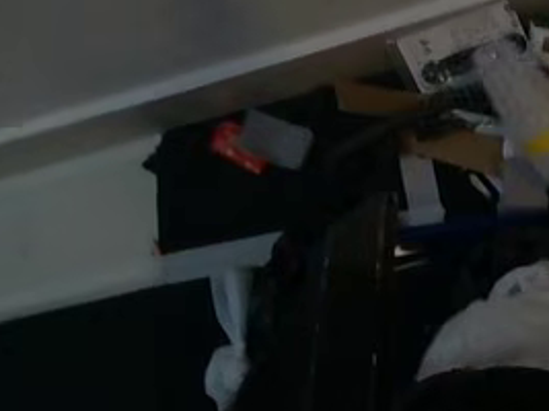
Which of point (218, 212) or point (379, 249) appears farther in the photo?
point (218, 212)

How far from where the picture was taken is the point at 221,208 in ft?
2.491

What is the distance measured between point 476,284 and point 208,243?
26.2 centimetres

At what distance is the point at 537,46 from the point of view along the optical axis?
62.2 cm

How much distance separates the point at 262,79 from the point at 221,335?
22.1cm

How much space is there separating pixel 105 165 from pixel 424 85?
1.047ft

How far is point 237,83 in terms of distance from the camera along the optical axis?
0.713 meters

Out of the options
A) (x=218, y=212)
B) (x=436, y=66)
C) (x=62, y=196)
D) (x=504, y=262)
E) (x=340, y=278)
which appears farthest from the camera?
(x=62, y=196)

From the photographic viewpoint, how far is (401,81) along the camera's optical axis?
705 millimetres

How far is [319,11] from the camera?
0.633 meters

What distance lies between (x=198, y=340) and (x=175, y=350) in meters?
0.023

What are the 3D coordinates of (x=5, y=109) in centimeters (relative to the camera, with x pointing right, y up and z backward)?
(-22.3, 8.3, -74.7)

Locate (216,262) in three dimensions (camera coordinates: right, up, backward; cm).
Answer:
(-4.7, -4.7, -75.6)

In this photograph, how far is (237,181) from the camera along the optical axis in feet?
2.482

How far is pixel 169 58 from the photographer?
26.94 inches

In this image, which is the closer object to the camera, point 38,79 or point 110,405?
point 38,79

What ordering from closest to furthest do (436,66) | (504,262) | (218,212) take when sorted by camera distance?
1. (504,262)
2. (436,66)
3. (218,212)

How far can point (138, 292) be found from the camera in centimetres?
79.1

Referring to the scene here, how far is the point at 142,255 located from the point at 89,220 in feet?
0.227

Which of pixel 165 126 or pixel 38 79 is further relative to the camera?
pixel 165 126

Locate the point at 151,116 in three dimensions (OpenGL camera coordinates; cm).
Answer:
(-10.6, 8.0, -75.9)

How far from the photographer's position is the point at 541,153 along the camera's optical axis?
582 mm

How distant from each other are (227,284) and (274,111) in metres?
0.154
